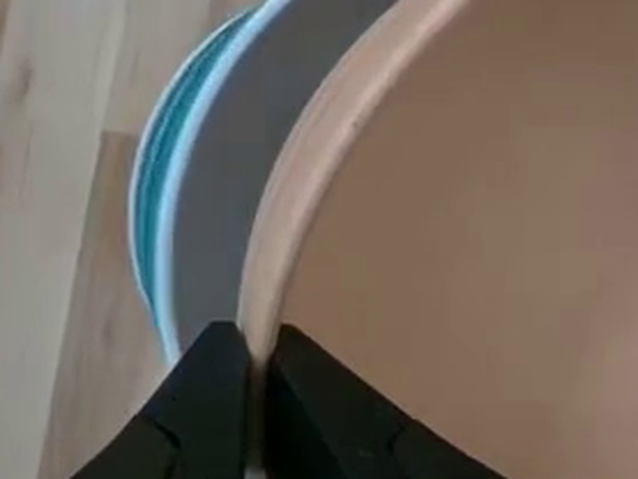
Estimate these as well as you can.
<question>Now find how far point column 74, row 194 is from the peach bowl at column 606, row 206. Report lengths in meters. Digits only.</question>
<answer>0.214</answer>
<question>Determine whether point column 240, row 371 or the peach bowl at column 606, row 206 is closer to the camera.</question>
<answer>point column 240, row 371</answer>
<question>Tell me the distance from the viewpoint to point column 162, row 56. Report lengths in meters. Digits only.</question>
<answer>0.302</answer>
